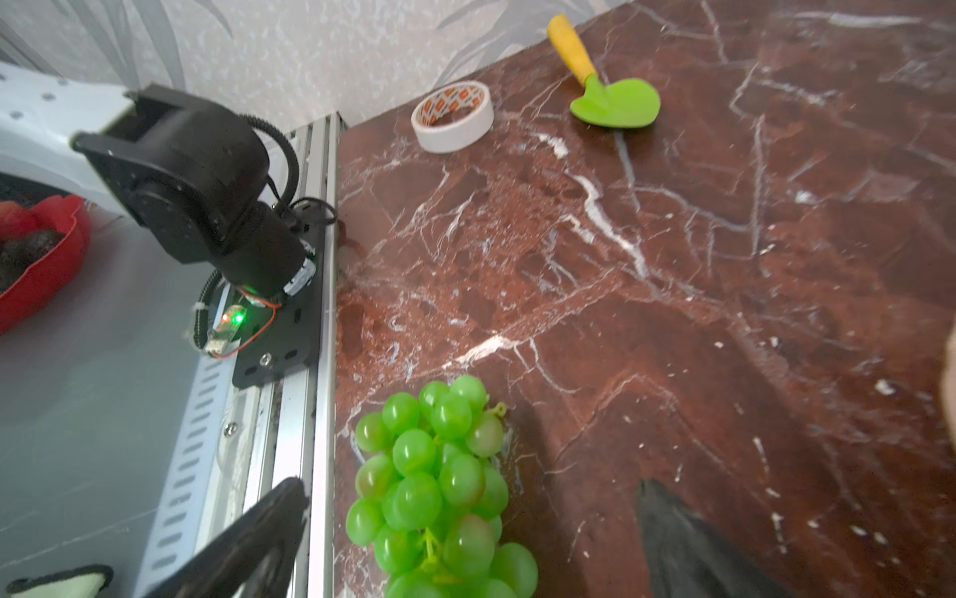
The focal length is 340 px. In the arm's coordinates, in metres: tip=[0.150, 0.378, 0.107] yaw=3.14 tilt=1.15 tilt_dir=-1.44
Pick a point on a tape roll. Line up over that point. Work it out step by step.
Tape roll: pixel (466, 94)
Where the gripper would land: (516, 531)
Gap right in the picture ≈ -0.013 m
Gap up in the picture ≈ 0.413 m
Picture right, in the arm's axes = (cos(yaw), sin(yaw)) = (cos(3.14), sin(3.14)) = (-1.000, 0.002)
Picture up, in the arm's axes = (-sin(yaw), cos(yaw)) = (-0.002, -1.000)
Move = gap right × picture right + gap up × picture up = -0.013 × (-1.000, 0.002) + 0.413 × (-0.002, -1.000) = (0.012, -0.413) m
Target = tip + move = (0.150, 0.378) + (0.012, -0.413) = (0.162, -0.035) m
Distance to move = √(0.012² + (-0.413)²) = 0.413 m
Lined up to begin with (within 0.02 m)? 0.413 ≥ 0.02, so no
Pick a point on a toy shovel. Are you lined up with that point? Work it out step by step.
Toy shovel: pixel (622, 104)
Where the gripper would land: (516, 531)
Gap right in the picture ≈ 0.138 m
Gap up in the picture ≈ 0.317 m
Picture right, in the arm's axes = (cos(yaw), sin(yaw)) = (cos(3.14), sin(3.14)) = (-1.000, 0.002)
Picture up, in the arm's axes = (-sin(yaw), cos(yaw)) = (-0.002, -1.000)
Move = gap right × picture right + gap up × picture up = 0.138 × (-1.000, 0.002) + 0.317 × (-0.002, -1.000) = (-0.139, -0.317) m
Target = tip + move = (0.150, 0.378) + (-0.139, -0.317) = (0.011, 0.061) m
Distance to move = √((-0.139)² + (-0.317)²) = 0.346 m
Lined up (within 0.02 m)? 0.346 ≥ 0.02, so no
